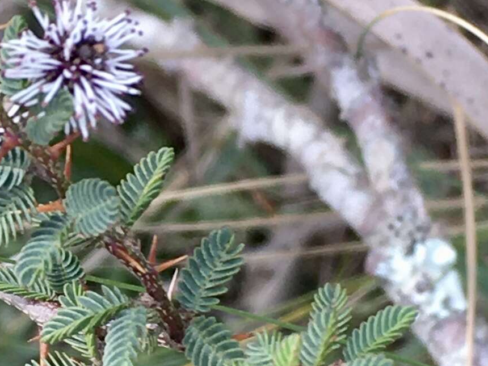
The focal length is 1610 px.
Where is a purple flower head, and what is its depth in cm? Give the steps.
Location: (76, 61)
Edges: (1, 45), (141, 76)
Apparent span = sqrt((141 - 1)^2 + (76 - 45)^2) = 143 px
Physical span ≈ 1.8 cm
Distance = focal length * physical span / apparent span = 1610 * 1.8 / 143 = 20.3 cm
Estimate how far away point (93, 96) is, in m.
0.198
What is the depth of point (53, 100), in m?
0.197
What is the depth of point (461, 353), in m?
0.285
